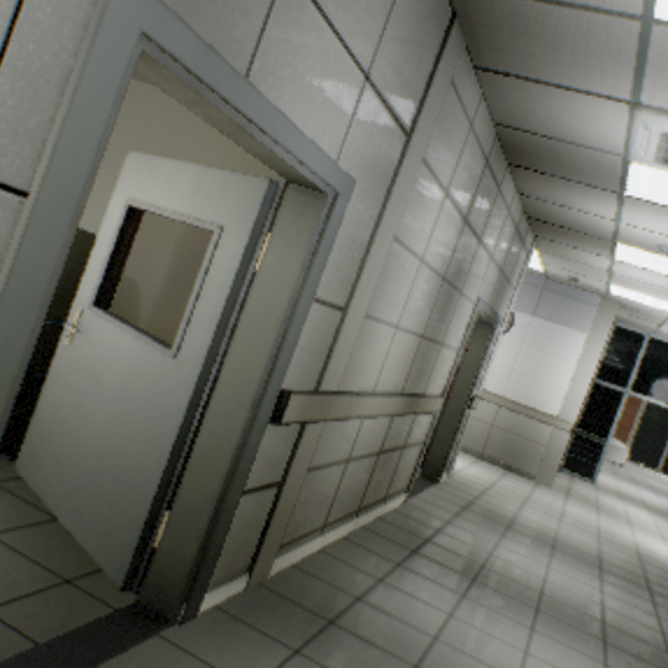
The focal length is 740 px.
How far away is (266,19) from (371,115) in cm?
112

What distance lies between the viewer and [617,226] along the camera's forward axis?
24.0 feet

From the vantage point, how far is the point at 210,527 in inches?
134

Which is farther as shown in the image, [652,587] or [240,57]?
[652,587]

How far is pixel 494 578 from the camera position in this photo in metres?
6.02

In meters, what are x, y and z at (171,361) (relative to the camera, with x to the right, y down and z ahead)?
(-0.79, 0.13, 3.61)

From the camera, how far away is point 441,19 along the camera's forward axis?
3.85 meters

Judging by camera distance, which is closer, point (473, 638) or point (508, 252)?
point (473, 638)

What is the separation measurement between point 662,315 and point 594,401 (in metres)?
3.76

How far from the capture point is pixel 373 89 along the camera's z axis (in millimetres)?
3375

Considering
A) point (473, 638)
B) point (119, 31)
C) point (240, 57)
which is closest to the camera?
point (119, 31)

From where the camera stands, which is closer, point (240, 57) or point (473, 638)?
point (240, 57)

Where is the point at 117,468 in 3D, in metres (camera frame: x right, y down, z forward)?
(-1.07, 0.67, 3.72)

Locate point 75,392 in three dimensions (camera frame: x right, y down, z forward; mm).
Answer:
(-1447, 323, 4186)

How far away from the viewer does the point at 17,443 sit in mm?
4605

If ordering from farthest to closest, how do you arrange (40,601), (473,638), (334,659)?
(473,638) → (334,659) → (40,601)

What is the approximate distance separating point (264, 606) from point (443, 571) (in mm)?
2155

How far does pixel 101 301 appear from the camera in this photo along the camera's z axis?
4.29m

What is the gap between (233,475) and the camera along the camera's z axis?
3402 mm

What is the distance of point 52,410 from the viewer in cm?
433

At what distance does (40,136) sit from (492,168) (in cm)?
484

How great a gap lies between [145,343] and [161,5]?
2167 mm

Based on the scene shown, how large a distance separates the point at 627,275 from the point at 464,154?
542 centimetres
